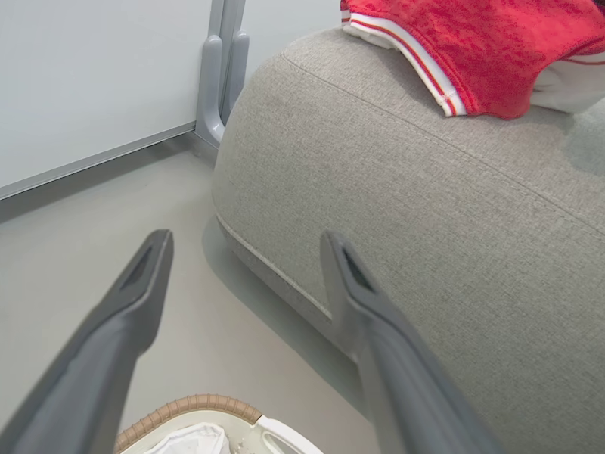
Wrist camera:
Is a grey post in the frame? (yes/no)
Yes.
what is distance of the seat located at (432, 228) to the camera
The seat located at (432, 228) sits about 31.4cm away.
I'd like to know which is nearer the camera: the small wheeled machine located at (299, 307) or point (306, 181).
I can't spot any small wheeled machine.
